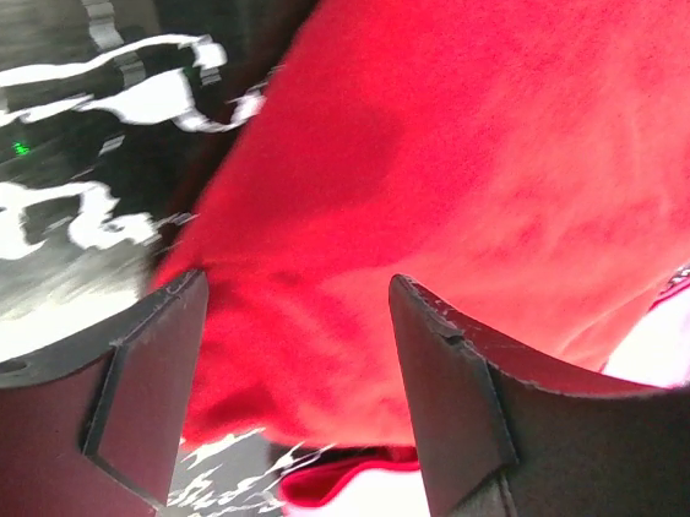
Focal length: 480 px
How much left-right adjustment before the fingers are lined up with the crimson cloth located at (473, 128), in centimetres? Use a full sentence.
Answer: With respect to the gripper tips, the lateral displacement of the crimson cloth is 5.7 cm to the right.
Estimate how much forward motion is left before the fingertips come level with the crimson cloth. Give it in centimetres. Use a full sentence.
Answer: The axial distance from the jaws to the crimson cloth is 4.3 cm.
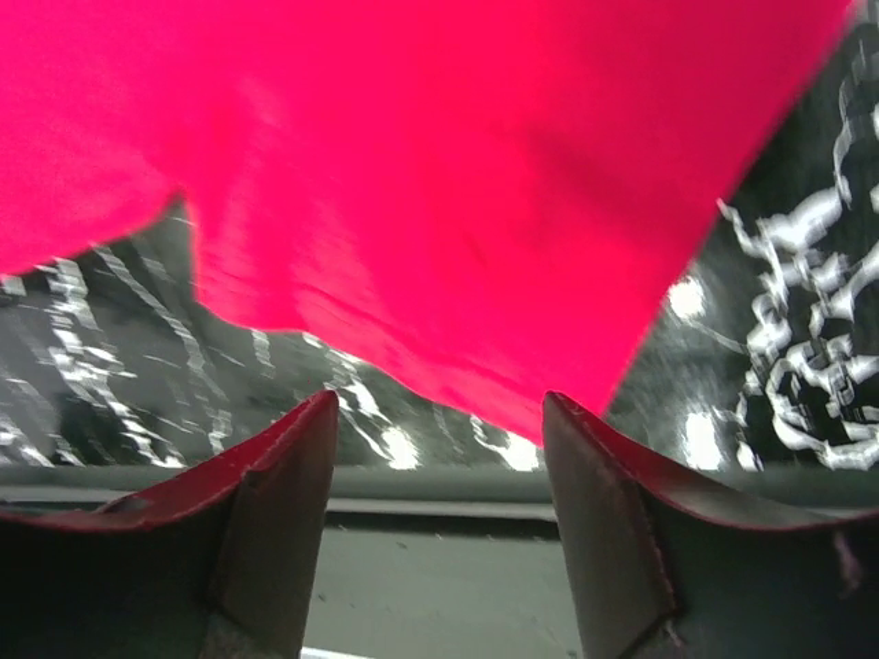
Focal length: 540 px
How much left-right adjustment before the fingers are lined up with the crimson cloth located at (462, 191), in centimetres? Use a full sentence.
Answer: With respect to the gripper tips, the lateral displacement of the crimson cloth is 0.7 cm to the right.
Estimate how much forward motion is left before the fingertips come level with the crimson cloth. Give it in centimetres. Use a full sentence.
Answer: The axial distance from the jaws to the crimson cloth is 6.0 cm.
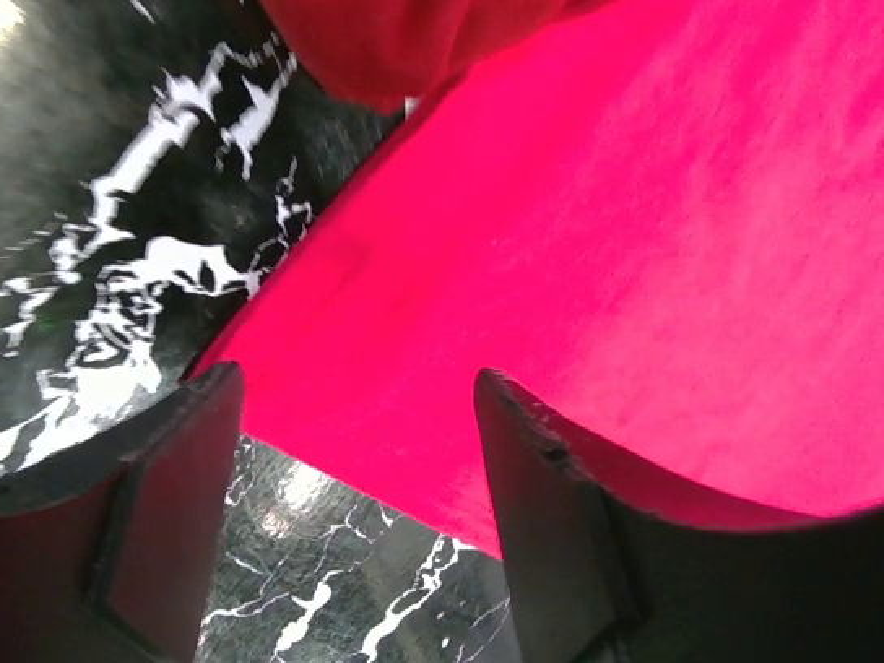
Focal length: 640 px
How much left-right adjustment before the fingers are lined up with the crimson cloth located at (387, 2), in centimetres? Use a full sentence.
Answer: With respect to the gripper tips, the lateral displacement of the crimson cloth located at (387, 2) is 0.6 cm to the right.
Estimate how much forward motion is left before the fingertips come level with the crimson cloth located at (387, 2). Give it in centimetres. Use a full sentence.
Answer: The axial distance from the jaws to the crimson cloth located at (387, 2) is 4.0 cm.
